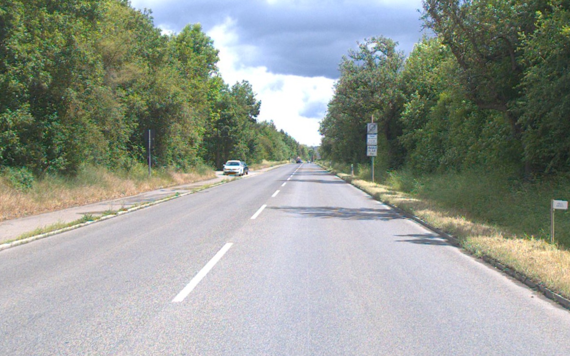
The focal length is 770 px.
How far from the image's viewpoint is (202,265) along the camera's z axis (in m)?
11.1

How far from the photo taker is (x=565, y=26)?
1829cm

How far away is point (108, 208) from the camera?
26127mm

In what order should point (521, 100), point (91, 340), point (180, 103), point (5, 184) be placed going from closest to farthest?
point (91, 340)
point (521, 100)
point (5, 184)
point (180, 103)

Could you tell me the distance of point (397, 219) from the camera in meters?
19.7

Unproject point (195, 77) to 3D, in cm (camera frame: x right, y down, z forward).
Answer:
(-698, -751, 6066)

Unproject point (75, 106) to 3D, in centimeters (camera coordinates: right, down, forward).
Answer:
(-804, -261, 3023)

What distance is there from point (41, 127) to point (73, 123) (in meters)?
4.97

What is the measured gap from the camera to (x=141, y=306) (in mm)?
8156

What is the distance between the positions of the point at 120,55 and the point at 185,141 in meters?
22.6

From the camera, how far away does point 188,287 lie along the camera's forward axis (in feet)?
30.2

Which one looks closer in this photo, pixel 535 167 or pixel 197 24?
pixel 535 167

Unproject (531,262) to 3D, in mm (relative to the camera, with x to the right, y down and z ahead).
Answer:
(3312, 1080, 10269)

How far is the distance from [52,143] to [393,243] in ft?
63.9

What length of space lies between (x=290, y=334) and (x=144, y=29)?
4305 centimetres

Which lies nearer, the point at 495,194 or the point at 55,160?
the point at 495,194

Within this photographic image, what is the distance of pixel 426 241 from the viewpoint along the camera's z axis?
1466cm

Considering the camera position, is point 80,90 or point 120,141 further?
point 120,141

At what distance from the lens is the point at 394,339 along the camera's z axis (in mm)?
6544

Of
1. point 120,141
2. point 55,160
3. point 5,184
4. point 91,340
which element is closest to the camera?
point 91,340

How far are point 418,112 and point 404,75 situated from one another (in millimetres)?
4263

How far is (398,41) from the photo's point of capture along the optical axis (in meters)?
54.9

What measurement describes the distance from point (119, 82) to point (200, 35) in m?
26.0
